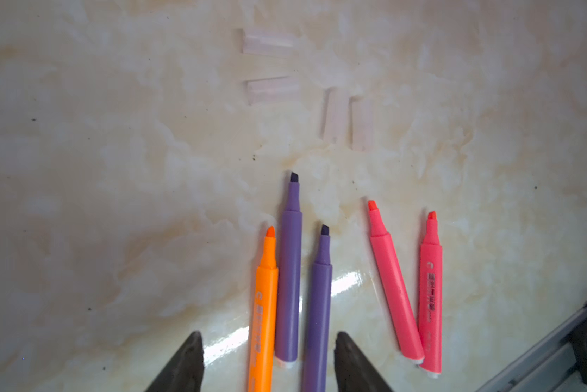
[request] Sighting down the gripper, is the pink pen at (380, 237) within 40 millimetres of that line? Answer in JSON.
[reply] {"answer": false}
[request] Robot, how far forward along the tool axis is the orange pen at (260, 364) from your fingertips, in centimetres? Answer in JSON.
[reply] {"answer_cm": 3.3}
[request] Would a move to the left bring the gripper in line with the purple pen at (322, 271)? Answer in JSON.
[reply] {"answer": false}
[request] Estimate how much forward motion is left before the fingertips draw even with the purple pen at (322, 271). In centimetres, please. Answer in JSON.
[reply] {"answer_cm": 6.8}
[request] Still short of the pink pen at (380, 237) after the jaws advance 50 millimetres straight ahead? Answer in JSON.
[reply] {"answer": true}
